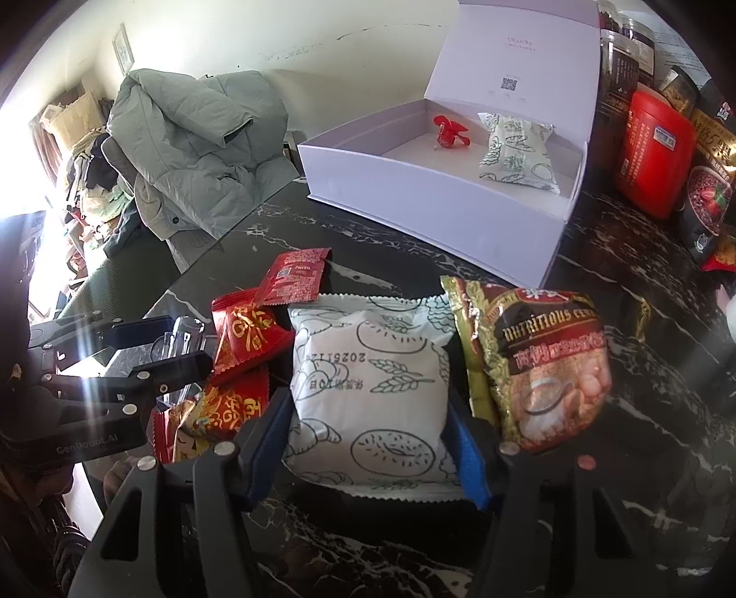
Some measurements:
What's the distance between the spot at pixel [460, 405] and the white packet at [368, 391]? 4 cm
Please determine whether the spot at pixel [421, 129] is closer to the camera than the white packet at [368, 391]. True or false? False
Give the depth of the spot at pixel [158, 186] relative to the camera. 47 cm
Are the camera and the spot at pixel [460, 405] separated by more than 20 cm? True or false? False
